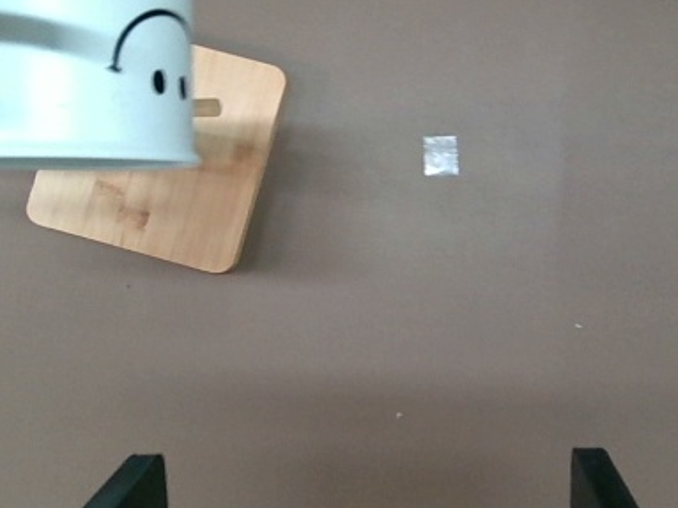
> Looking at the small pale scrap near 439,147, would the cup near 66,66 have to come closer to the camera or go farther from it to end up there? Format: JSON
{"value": "farther"}
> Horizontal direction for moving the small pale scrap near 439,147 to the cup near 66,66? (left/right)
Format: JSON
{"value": "left"}
